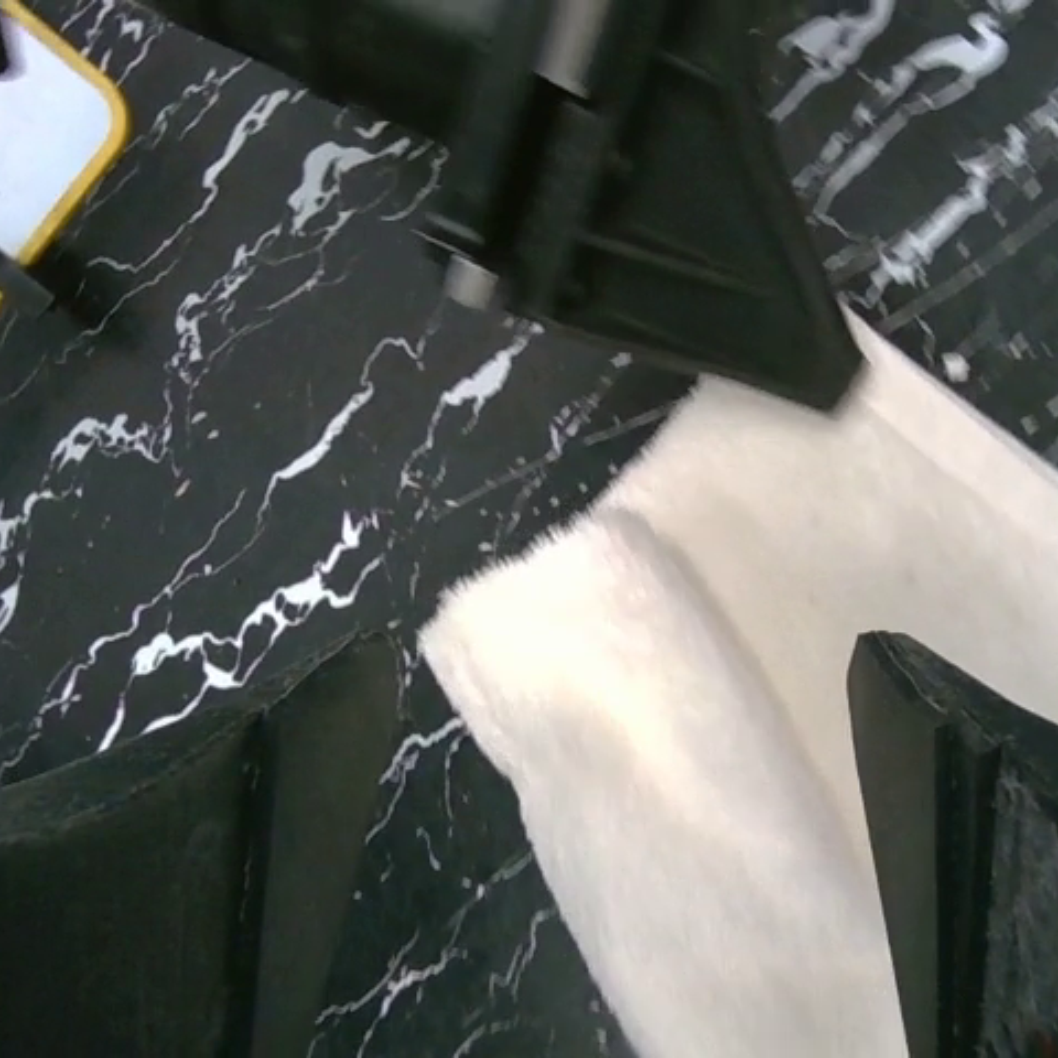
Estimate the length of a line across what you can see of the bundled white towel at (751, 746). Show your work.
True span ≈ 18.0 cm
Edges: (572, 929), (1037, 457)
Span in the image = √((1037 − 572)² + (929 − 457)²) = 663 px
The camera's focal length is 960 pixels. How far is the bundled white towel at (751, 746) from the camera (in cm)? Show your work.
Distance = focal length × true span ÷ span in the image = 960 × 18.0 ÷ 663 = 26.1 cm
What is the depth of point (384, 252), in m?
0.35
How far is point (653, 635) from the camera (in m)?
0.27
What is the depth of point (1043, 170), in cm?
27.1
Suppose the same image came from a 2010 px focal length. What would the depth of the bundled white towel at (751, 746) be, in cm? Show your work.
Distance = focal length × true span ÷ span in the image = 2010 × 18.0 ÷ 663 = 54.6 cm
